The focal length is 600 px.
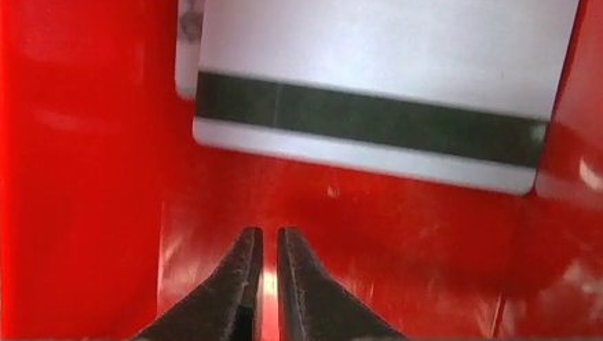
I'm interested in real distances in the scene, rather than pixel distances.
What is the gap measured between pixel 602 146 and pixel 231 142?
0.09m

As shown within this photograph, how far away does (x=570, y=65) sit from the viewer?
14.0cm

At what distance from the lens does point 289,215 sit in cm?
16.5

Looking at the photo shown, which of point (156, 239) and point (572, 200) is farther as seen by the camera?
point (156, 239)

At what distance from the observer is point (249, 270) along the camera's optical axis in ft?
0.36

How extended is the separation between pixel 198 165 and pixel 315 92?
0.04 meters

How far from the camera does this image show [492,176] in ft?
0.49

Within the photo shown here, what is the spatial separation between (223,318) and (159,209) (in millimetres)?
80

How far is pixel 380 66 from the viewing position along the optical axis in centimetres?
14.7

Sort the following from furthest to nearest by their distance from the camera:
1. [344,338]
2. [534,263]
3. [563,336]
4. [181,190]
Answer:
[181,190] → [534,263] → [563,336] → [344,338]

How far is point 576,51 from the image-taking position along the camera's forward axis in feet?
0.46

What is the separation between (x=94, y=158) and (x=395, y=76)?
2.88 inches

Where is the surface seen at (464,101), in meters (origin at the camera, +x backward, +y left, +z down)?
(-0.147, -0.039, -0.017)

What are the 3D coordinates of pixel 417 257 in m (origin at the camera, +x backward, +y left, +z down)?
(-0.166, -0.032, 0.024)

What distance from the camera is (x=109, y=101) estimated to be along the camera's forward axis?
0.12 metres

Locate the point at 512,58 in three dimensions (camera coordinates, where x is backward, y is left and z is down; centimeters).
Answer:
(-14.3, -4.9, -2.6)

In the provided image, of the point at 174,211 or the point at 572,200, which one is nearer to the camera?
the point at 572,200

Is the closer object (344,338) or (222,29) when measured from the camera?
(344,338)

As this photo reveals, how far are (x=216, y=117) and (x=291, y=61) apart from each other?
0.02m

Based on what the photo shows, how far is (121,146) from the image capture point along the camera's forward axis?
133 millimetres

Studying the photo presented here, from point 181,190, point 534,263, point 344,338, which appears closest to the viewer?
point 344,338

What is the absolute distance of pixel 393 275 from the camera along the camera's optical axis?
167mm

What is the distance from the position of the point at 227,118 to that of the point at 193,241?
3.9cm
